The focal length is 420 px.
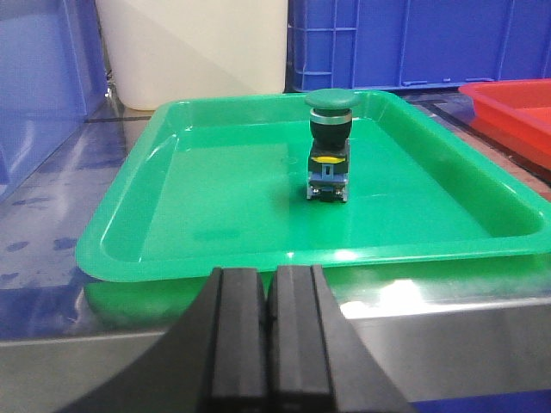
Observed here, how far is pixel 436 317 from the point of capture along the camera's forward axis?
19.6 centimetres

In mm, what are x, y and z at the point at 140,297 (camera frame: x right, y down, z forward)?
(-64, 56, 219)

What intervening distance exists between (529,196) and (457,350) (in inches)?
4.37

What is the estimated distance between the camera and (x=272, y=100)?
48.1 cm

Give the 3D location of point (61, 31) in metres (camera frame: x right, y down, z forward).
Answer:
(-0.214, -0.166, 0.451)

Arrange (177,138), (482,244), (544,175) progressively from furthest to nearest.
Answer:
(177,138)
(544,175)
(482,244)

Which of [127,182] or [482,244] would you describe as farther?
[127,182]

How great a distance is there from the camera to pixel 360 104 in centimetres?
48.3

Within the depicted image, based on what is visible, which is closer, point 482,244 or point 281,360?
point 281,360

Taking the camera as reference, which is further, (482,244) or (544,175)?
(544,175)

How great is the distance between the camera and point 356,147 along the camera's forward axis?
0.41 metres

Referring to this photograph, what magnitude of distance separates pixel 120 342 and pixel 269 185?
0.592 feet

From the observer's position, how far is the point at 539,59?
58.6 cm

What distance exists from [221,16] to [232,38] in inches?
1.05

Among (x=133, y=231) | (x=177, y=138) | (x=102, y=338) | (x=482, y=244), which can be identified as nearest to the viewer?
(x=102, y=338)

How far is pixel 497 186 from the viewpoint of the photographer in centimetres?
27.0

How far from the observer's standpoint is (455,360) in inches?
7.93

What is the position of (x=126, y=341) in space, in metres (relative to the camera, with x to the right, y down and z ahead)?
(-0.063, 0.070, 0.194)

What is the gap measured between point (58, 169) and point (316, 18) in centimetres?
35.6

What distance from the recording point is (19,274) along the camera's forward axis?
246 millimetres

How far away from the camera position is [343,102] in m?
0.28

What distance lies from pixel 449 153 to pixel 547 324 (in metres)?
0.15

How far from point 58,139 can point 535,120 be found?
452mm
